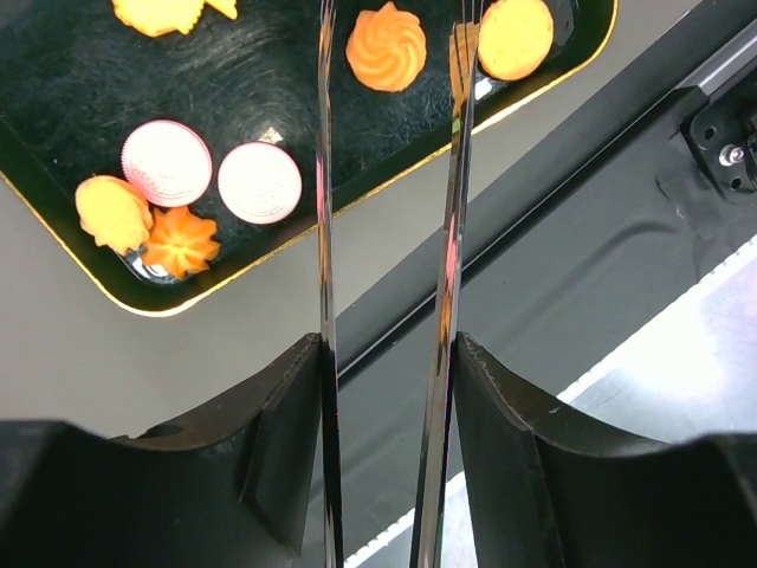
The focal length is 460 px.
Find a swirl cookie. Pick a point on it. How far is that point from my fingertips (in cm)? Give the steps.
Where the fingertips would meet: at (387, 344), depth ~ 14.9 cm
Swirl cookie: at (387, 40), depth ~ 23.2 cm
Forward = object depth - fingertip depth = 23.2 - 14.9 = 8.3 cm
Right of the fingertips ~ 0.0 cm
Down from the fingertips ~ -14.2 cm
Distance = sqrt(forward**2 + right**2 + down**2) = sqrt(8.3**2 + 0.0**2 + (-14.2)**2) = 16.4 cm
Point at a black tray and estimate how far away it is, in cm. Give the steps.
Location: (83, 77)
Opposite edges: (159, 39), (159, 314)
Span in the image = 314 - 39 = 275 px
Actual span ~ 14.4 cm
Depth = focal length * actual span / span in the image = 460 * 14.4 / 275 = 24.1 cm
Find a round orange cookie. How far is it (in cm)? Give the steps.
Location: (516, 38)
Opposite edges: (479, 40), (551, 40)
Span in the image = 551 - 479 = 72 px
Actual span ~ 4.0 cm
Depth = focal length * actual span / span in the image = 460 * 4.0 / 72 = 25.6 cm
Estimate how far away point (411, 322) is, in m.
0.311
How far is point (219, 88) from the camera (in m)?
0.241
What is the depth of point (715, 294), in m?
0.326
